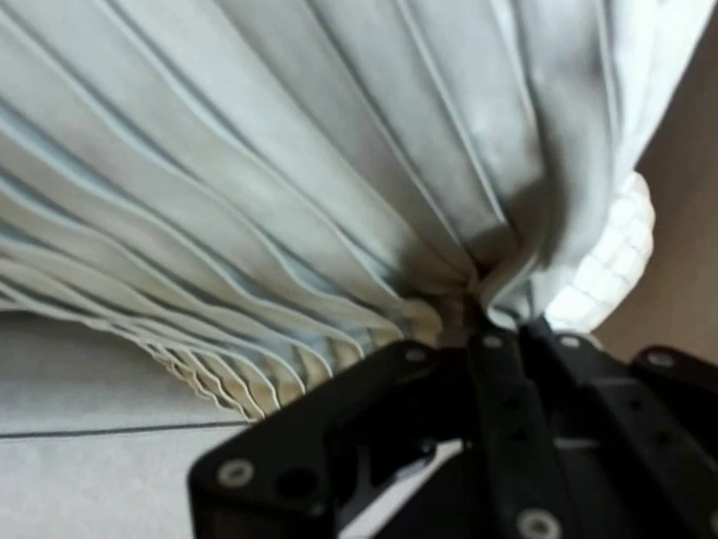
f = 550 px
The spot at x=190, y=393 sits 0.412 m from the camera.
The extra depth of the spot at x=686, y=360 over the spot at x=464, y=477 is 0.029 m.
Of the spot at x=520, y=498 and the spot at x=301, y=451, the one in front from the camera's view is the spot at x=520, y=498.
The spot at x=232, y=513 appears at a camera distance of 0.081 m.
